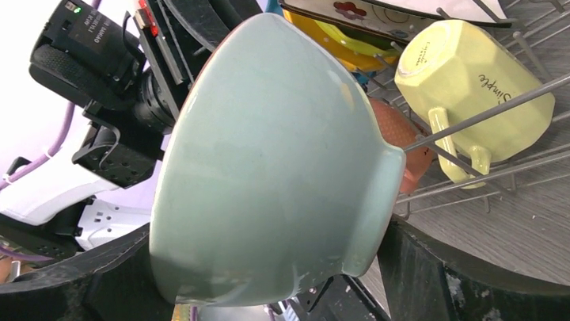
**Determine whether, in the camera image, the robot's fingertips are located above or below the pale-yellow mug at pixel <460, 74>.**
below

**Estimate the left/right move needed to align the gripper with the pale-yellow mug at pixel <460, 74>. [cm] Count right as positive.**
12.5

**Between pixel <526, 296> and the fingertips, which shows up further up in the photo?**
the fingertips

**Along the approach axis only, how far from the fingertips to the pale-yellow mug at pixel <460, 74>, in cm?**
13.1

